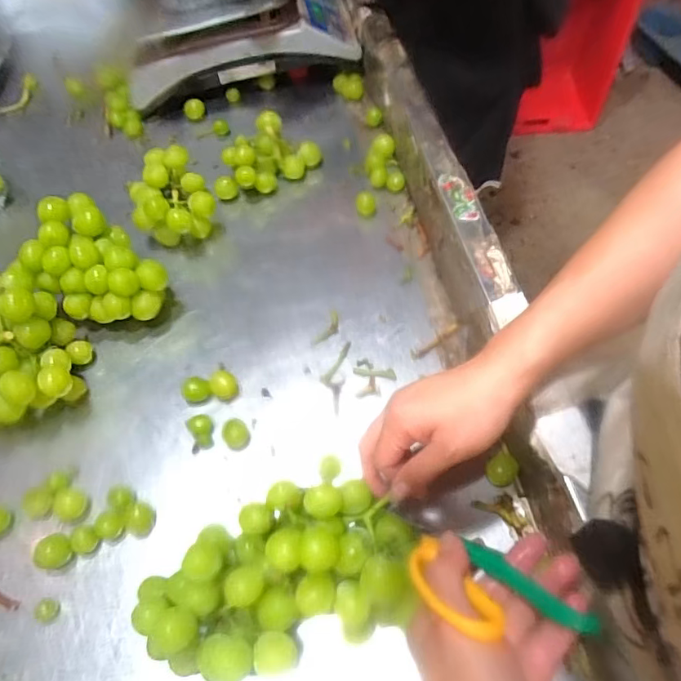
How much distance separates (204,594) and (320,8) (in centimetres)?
74.6

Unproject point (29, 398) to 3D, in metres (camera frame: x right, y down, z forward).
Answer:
(-0.276, 0.052, 0.448)

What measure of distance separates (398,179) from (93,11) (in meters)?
0.698

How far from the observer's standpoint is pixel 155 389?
0.510 m

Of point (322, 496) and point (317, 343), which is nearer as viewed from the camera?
point (322, 496)

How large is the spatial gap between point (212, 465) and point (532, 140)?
1.787m

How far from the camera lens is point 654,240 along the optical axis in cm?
31.4

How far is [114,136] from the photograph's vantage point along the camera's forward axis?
2.417ft

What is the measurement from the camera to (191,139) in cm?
67.6

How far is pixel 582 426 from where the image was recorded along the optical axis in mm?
357

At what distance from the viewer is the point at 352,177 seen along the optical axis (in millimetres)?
626

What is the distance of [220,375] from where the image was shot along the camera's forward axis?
492mm

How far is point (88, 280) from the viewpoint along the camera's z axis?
479mm

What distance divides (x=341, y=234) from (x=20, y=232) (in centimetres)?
41.7

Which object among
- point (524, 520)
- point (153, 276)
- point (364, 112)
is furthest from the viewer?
point (364, 112)

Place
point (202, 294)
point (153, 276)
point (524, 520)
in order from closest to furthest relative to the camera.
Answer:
point (524, 520) → point (153, 276) → point (202, 294)

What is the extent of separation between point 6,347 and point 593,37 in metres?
1.857

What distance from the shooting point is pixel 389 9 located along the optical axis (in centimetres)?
63.4

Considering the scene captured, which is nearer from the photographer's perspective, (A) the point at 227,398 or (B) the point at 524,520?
(B) the point at 524,520

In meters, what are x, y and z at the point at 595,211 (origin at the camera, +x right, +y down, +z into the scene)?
(0.844, -0.428, 1.665)

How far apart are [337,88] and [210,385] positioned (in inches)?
19.42

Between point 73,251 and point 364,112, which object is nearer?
point 73,251

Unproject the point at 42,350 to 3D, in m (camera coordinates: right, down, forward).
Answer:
(-0.279, 0.010, 0.471)
